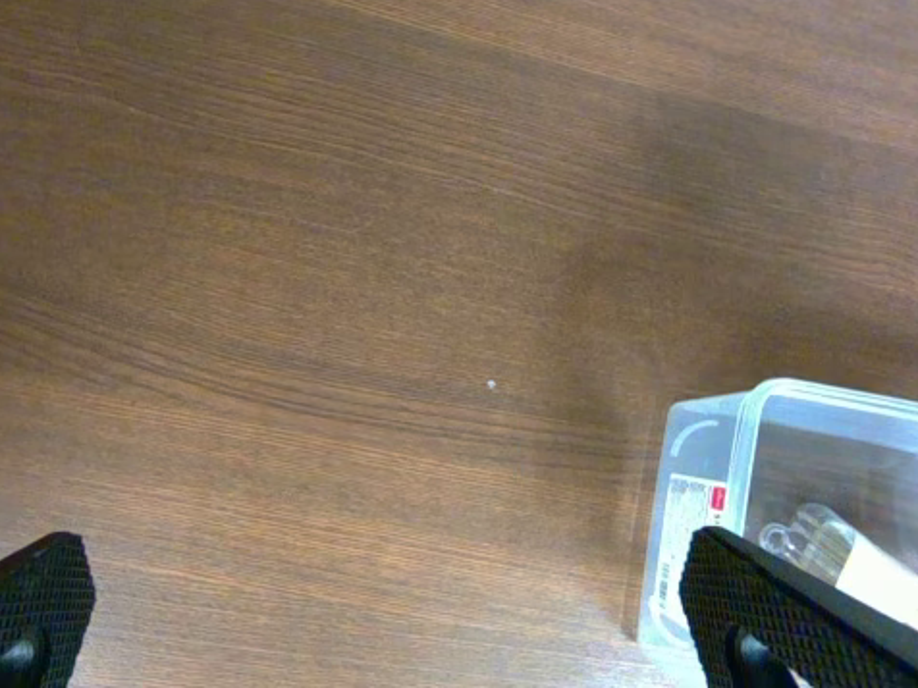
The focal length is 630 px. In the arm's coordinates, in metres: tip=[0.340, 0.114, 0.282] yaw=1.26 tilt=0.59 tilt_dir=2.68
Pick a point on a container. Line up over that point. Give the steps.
Container: at (789, 446)
Where the gripper would land: (342, 458)
Error right in the picture ≈ 0.298 m
Error up in the picture ≈ 0.010 m
Picture right, in the arm's axes = (cos(yaw), sin(yaw)) = (cos(1.26), sin(1.26)) = (0.306, 0.952)
Picture up, in the arm's axes = (-sin(yaw), cos(yaw)) = (-0.952, 0.306)
Move = error right × picture right + error up × picture up = 0.298 × (0.306, 0.952) + 0.010 × (-0.952, 0.306) = (0.082, 0.287) m
Target = tip + move = (0.340, 0.114) + (0.082, 0.287) = (0.422, 0.401) m
Distance to move = √(0.082² + 0.287²) = 0.298 m
Lined up before moving (within 0.02 m)? 0.298 ≥ 0.02, so no
